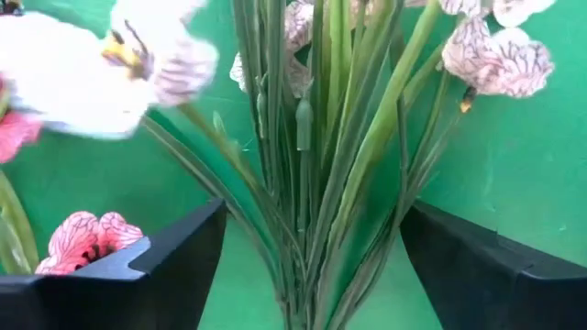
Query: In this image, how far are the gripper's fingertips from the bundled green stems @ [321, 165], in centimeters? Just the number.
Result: 2.0
